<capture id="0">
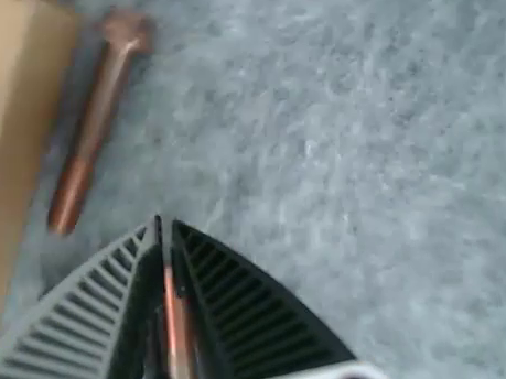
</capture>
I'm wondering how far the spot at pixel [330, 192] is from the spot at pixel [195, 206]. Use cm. around 4.3 cm
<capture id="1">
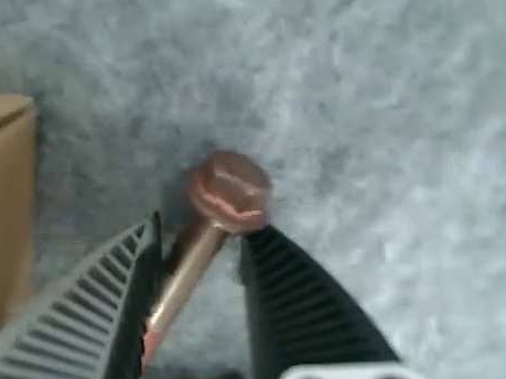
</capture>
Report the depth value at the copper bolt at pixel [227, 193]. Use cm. around 11.8 cm
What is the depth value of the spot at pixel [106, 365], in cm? around 8.0 cm
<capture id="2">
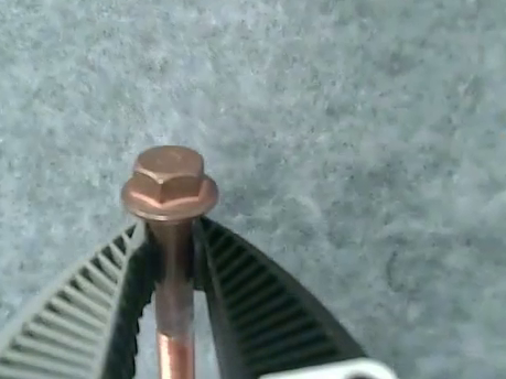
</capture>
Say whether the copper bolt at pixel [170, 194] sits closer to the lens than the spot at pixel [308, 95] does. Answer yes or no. yes
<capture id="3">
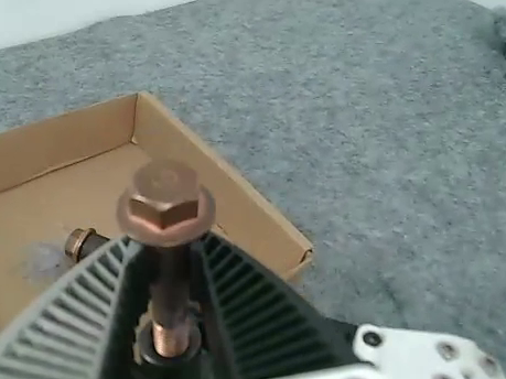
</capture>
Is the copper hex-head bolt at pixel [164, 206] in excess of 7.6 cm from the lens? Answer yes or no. yes
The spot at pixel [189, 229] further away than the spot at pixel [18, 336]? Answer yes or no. yes
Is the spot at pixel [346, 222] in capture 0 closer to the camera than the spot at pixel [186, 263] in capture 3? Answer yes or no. no
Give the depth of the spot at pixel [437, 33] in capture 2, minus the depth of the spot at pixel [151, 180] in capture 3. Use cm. 6.2 cm
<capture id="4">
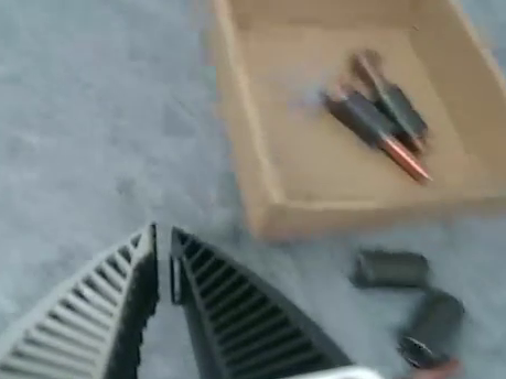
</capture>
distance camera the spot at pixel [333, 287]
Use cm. around 22.9 cm
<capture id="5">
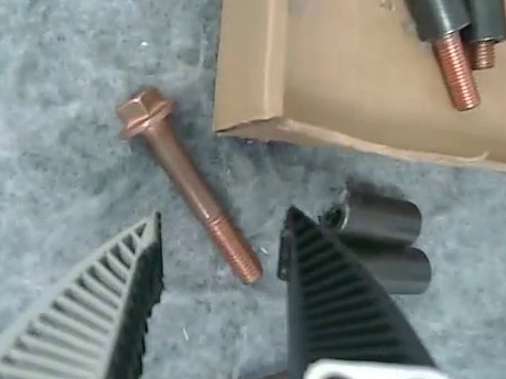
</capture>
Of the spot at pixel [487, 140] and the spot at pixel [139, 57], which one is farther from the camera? the spot at pixel [487, 140]
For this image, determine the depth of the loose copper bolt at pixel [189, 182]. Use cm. around 15.9 cm
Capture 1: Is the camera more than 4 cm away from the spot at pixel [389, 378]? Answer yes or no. yes
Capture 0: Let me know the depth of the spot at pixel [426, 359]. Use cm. around 17.2 cm
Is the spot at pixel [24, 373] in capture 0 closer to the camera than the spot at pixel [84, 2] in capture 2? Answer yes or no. yes
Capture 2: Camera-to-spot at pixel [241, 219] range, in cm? around 16.5 cm
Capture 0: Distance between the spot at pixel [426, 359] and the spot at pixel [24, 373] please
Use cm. around 13.3 cm
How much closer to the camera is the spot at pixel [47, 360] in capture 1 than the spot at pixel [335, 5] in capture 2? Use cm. 8.6 cm
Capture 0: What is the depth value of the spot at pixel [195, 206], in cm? around 16.1 cm
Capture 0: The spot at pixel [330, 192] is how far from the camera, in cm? around 15.9 cm
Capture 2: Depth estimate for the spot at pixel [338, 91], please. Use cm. around 16.8 cm
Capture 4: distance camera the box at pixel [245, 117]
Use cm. around 21.8 cm
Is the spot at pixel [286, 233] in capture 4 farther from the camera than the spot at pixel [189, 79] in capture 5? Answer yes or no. yes
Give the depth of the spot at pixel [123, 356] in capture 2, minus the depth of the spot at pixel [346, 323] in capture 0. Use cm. -7.8 cm
